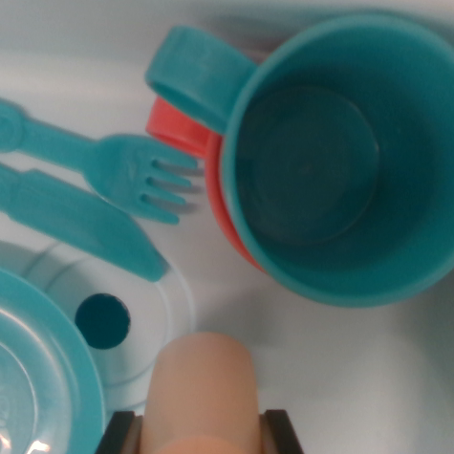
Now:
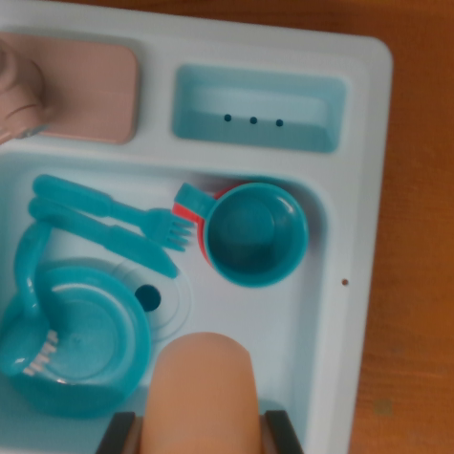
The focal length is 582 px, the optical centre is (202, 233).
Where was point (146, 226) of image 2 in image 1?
[98, 170]
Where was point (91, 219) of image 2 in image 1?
out of view
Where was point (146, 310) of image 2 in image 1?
[99, 346]
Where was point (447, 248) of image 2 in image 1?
out of view
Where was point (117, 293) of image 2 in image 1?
[34, 313]
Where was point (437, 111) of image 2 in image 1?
out of view
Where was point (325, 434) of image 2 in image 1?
out of view
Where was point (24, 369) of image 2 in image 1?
out of view
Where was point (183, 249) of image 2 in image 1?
[174, 220]
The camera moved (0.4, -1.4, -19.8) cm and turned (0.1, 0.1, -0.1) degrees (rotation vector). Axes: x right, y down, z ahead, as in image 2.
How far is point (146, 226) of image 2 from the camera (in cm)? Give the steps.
In image 1: (98, 170)
Lens distortion: small
With the camera's turn undone = (98, 170) rotated by (-0.1, -0.1, 0.1) degrees = (97, 171)
Disparity in y = 171 - 226 = -55 px
Pixels from centre = 171 - 233 = -62 px
Depth = (focal length × move down - pixels from centre × move ahead) / disparity = (582 × (-1.4) - (-62) × (-19.8)) / (-55) = (-814.8 - 1227.6) / (-55) = -2042.4 / (-55) = 37.1 cm
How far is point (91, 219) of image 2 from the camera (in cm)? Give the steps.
In image 1: out of view, so can't triangulate
Depth by eye ≈ 38.1 cm
